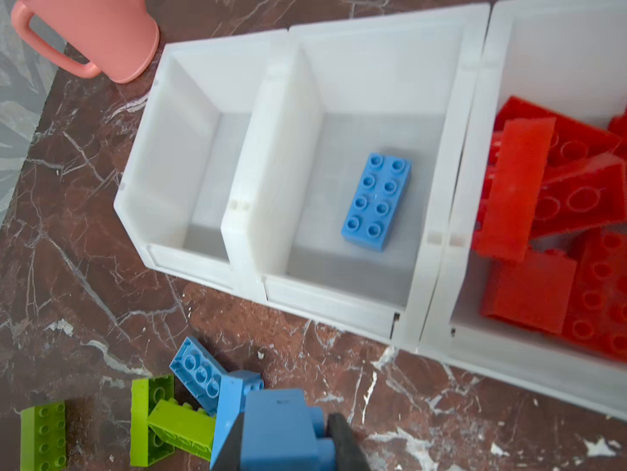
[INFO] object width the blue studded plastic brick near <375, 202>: 3cm
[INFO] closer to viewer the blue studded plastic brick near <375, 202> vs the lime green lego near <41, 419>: The blue studded plastic brick
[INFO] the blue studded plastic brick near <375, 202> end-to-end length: 7cm
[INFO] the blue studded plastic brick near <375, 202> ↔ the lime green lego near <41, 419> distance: 38cm
